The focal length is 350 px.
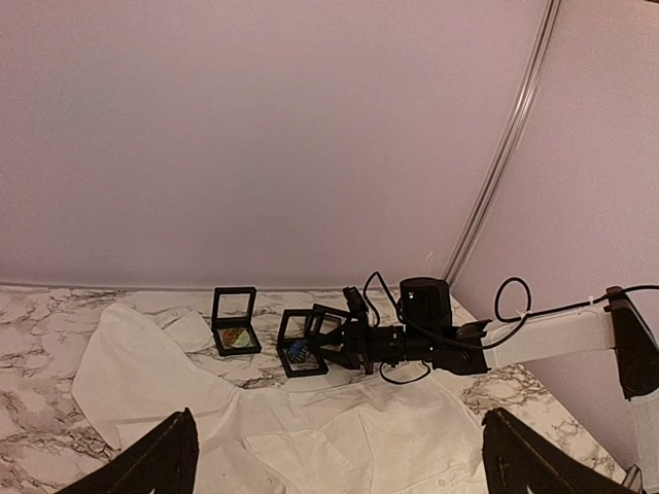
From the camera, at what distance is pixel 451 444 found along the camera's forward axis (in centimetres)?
46.4

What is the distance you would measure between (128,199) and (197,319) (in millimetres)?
239

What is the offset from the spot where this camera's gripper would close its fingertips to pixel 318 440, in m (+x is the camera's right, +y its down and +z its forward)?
(-0.023, 0.182, 0.299)

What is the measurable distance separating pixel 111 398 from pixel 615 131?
3.427 ft

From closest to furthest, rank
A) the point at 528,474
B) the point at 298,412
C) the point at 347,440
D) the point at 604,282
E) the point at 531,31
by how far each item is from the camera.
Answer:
the point at 528,474
the point at 347,440
the point at 298,412
the point at 604,282
the point at 531,31

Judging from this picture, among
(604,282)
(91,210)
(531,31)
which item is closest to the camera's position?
(91,210)

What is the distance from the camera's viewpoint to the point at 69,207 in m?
0.467

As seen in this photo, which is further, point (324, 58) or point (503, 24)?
point (503, 24)

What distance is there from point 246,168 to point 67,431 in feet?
1.630

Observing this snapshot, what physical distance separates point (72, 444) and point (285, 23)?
673 millimetres

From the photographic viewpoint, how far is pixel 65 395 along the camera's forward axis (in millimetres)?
334

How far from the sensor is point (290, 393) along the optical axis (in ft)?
1.546

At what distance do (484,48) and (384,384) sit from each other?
0.745 m

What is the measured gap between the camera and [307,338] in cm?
58.4

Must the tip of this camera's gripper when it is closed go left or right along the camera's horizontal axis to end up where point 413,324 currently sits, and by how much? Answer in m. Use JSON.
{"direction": "right", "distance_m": 0.110}

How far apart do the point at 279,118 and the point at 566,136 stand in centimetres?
66.7

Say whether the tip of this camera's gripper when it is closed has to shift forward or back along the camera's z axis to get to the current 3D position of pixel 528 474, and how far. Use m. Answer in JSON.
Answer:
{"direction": "back", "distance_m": 0.030}

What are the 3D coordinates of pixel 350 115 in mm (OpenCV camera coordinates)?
(27, -259, 619)

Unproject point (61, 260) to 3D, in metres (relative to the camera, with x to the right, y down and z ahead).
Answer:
(-0.503, 0.013, 0.498)

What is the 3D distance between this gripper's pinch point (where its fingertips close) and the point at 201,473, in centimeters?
28.5

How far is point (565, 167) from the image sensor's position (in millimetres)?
689

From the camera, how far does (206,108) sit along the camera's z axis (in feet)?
1.646

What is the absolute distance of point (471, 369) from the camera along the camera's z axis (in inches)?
17.07

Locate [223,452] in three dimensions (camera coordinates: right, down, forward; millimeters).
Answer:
(-118, 209, 312)

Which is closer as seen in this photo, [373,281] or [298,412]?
[298,412]

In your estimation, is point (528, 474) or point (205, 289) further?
point (205, 289)

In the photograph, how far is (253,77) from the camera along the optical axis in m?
0.509
